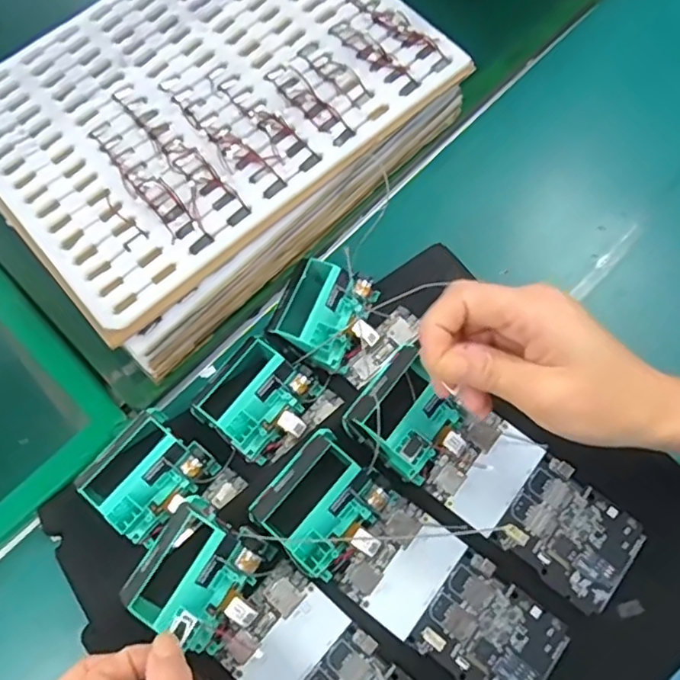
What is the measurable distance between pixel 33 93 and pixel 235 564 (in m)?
0.363

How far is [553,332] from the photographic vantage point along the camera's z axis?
267 millimetres

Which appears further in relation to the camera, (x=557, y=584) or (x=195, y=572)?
(x=557, y=584)

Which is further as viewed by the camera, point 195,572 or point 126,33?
point 126,33

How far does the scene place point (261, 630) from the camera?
35.7cm

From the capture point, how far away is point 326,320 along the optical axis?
41.0cm

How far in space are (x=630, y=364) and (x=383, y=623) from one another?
207 mm

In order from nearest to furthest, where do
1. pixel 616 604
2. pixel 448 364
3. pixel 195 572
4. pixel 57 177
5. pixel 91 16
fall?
pixel 448 364 → pixel 195 572 → pixel 616 604 → pixel 57 177 → pixel 91 16

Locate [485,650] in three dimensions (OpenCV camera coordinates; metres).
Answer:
(0.086, 0.185, 0.359)

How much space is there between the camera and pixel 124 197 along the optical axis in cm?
40.7

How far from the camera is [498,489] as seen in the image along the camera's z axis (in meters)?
0.385

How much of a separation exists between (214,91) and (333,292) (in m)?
0.171

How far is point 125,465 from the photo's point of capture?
40.6 cm

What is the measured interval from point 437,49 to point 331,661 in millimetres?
411

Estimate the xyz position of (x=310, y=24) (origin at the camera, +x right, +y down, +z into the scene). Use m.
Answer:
(-0.022, -0.234, 0.449)

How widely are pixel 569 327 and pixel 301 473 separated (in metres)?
0.173

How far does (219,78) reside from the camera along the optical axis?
1.440 feet

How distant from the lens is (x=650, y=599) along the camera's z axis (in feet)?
1.206

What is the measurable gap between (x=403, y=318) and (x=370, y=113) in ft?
0.480

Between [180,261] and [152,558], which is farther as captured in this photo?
[180,261]

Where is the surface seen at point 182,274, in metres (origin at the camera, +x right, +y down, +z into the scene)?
(-0.103, -0.043, 0.394)

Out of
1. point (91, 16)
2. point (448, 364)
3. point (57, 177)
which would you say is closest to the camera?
point (448, 364)

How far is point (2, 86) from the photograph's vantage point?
1.461ft
